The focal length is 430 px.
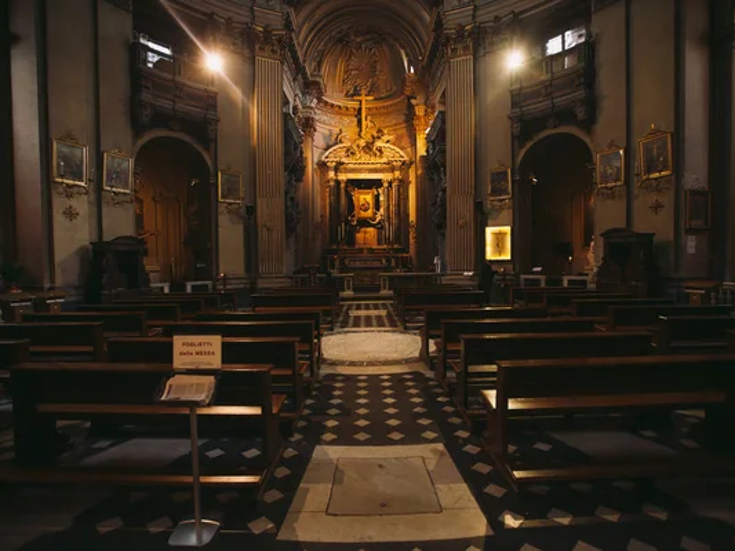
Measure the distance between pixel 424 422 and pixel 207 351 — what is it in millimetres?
2799

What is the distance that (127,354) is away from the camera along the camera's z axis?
4179mm

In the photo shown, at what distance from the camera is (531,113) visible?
14.1 meters

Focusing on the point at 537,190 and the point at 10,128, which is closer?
the point at 10,128

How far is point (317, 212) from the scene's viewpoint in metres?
23.3

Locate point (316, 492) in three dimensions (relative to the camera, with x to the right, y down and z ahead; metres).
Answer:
(-0.38, 1.62, 3.21)

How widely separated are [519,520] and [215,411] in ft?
7.25

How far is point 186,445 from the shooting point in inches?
159

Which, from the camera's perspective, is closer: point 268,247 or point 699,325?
point 699,325

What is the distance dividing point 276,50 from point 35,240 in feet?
32.9

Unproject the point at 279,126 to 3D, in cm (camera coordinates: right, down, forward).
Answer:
(-315, -536, 1543)

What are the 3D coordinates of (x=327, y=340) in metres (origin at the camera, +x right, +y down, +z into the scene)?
(-0.84, 1.38, 9.06)

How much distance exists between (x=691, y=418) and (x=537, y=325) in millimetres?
1794

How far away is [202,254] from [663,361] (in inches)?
579

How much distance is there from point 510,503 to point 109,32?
14.0 metres

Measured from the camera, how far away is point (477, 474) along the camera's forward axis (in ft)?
11.2

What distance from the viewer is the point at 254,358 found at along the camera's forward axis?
4.38m

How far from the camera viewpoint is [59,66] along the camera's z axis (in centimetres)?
1027

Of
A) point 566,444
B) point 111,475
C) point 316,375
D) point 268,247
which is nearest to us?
point 111,475

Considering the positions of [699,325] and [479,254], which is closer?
[699,325]

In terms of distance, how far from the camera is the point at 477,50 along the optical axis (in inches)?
593

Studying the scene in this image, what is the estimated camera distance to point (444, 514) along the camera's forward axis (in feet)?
9.45

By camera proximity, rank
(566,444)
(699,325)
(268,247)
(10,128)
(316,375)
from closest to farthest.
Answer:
1. (566,444)
2. (699,325)
3. (316,375)
4. (10,128)
5. (268,247)
